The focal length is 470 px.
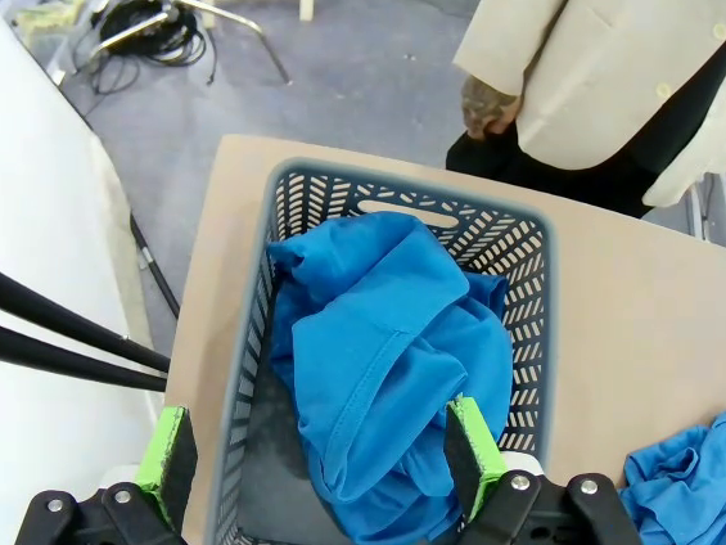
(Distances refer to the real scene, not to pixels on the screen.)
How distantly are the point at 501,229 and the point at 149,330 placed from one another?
3.635 feet

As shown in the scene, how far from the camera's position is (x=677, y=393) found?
0.470 meters

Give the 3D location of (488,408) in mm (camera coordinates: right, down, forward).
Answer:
(87, 92, 304)

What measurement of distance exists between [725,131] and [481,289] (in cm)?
47.7

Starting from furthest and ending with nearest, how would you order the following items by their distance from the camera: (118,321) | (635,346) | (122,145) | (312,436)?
(122,145), (118,321), (635,346), (312,436)

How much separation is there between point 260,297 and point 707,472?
51.3cm

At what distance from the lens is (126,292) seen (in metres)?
1.181

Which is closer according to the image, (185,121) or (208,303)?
(208,303)

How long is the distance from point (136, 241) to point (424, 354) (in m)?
1.201

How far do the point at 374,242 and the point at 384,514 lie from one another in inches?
8.60

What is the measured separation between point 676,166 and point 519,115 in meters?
0.249

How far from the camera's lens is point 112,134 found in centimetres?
133.4

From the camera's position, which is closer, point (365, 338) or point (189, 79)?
point (365, 338)

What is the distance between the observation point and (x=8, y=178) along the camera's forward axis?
0.706 metres

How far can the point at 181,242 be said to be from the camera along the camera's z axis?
1.283m

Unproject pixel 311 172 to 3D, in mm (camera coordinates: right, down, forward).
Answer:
(-36, -72, 328)

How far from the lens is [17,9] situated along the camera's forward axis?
1333 mm

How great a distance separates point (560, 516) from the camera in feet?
0.297

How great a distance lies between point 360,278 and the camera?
0.346 metres

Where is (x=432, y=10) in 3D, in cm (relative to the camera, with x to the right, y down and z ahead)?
(29.8, -108.2, 171.2)

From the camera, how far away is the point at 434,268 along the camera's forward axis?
0.338 metres

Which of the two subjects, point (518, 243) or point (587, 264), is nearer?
point (518, 243)

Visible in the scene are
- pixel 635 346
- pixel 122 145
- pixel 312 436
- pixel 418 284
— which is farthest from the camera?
pixel 122 145
